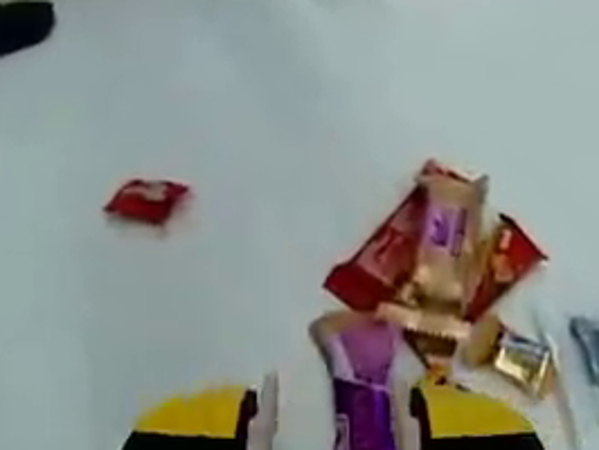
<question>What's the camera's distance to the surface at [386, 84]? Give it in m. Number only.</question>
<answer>0.31</answer>
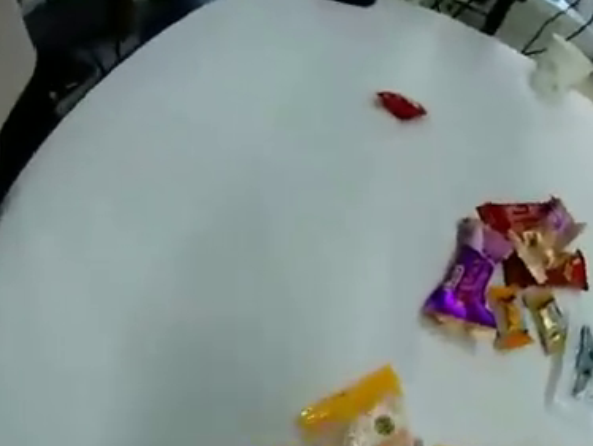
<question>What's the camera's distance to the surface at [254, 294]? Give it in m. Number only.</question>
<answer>0.17</answer>
